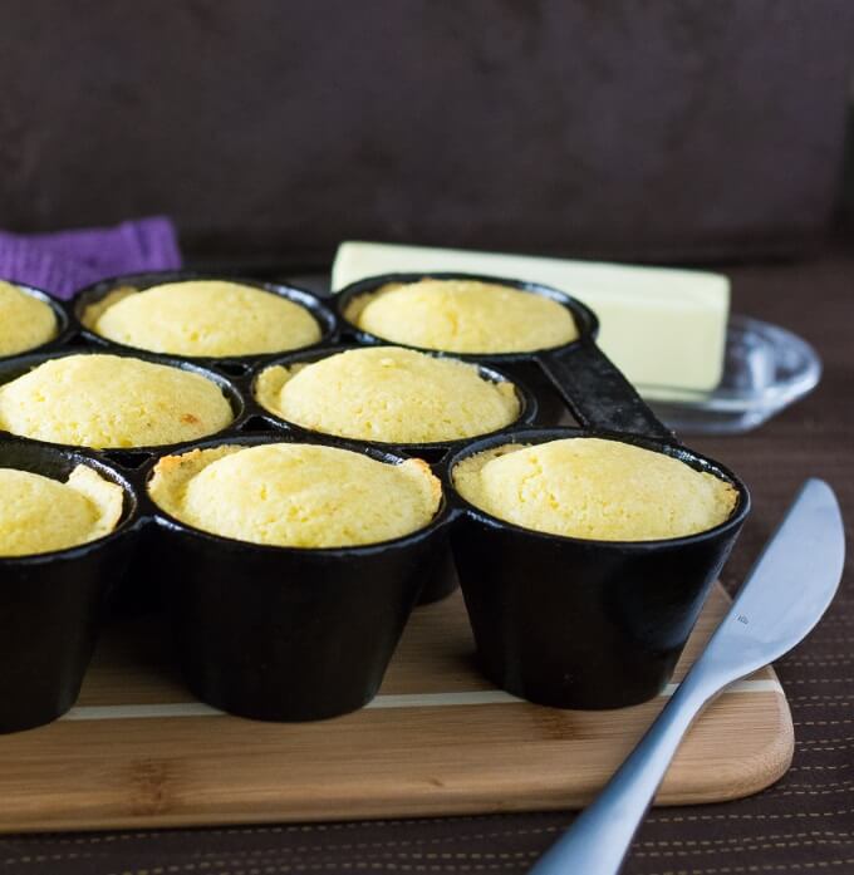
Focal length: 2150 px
How big is the depth gap between the stick of butter at (x=622, y=301) and the spot at pixel (x=201, y=571)?
a: 22.0cm b: 4.9cm c: 10.3cm
Answer:
a: 22.0cm
So which is further, the glass butter dish at (x=742, y=382) or the cornbread muffin at (x=297, y=493)?
a: the glass butter dish b: the cornbread muffin
Answer:
a: the glass butter dish
whats closer to the camera the spot at pixel (x=598, y=653) or the cast iron muffin pan at (x=534, y=363)
a: the cast iron muffin pan at (x=534, y=363) b: the spot at pixel (x=598, y=653)
Answer:
b: the spot at pixel (x=598, y=653)
Estimate, in the real 3D scene, the distance from the glass butter dish at (x=742, y=382) to the knife handle at (x=628, y=790).
a: 73.6cm b: 45.1cm c: 27.6cm
Answer:
c: 27.6cm
